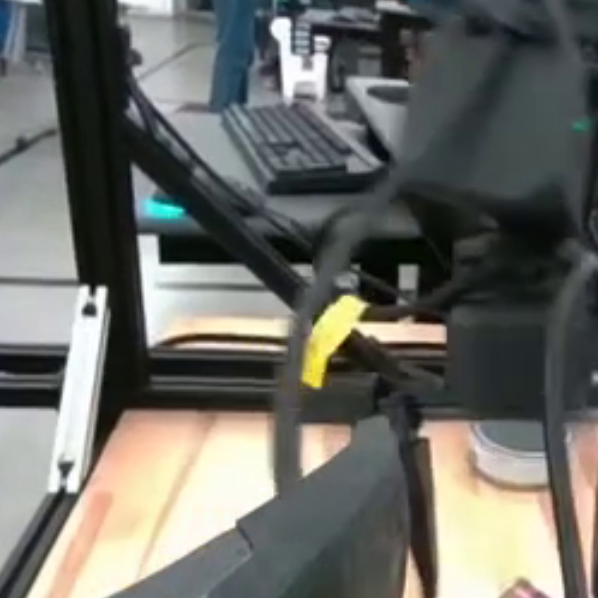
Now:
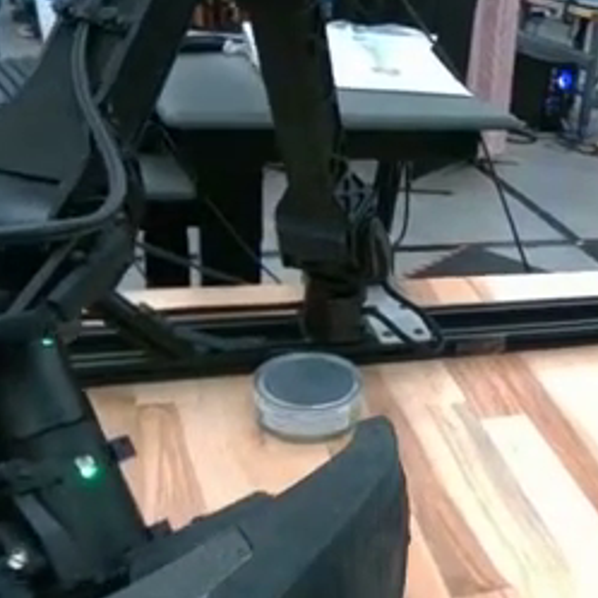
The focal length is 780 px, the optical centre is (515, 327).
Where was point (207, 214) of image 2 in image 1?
[429, 254]
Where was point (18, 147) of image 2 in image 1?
moved
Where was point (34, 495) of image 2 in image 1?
moved
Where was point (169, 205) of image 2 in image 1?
[395, 243]
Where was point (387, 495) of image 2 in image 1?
on the gripper
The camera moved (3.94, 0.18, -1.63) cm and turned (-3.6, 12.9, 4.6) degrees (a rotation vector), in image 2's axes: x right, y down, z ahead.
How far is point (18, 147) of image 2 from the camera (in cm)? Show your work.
In image 1: it moved, so can't triangulate
Depth by eye ≈ 31.9 cm
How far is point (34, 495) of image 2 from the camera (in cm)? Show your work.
In image 1: it moved, so can't triangulate
Depth by eye ≈ 29.4 cm
